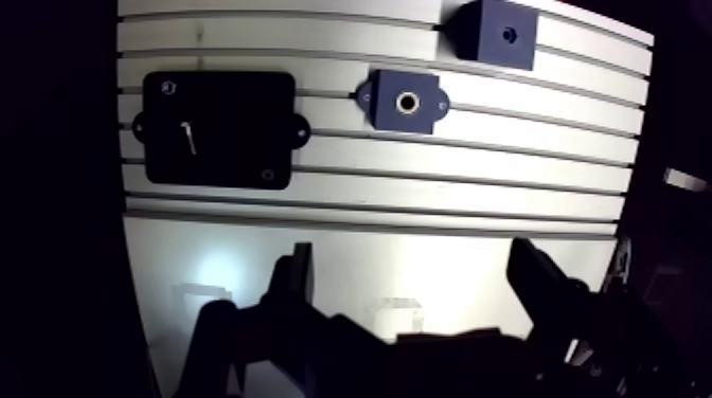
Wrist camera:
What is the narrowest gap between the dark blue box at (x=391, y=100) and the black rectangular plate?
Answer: approximately 8.0cm
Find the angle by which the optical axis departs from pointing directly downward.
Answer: approximately 19 degrees
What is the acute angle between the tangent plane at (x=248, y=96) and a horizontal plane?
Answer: approximately 1 degree
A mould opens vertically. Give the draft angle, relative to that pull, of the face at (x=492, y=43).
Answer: approximately 89 degrees
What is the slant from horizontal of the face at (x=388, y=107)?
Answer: approximately 2 degrees
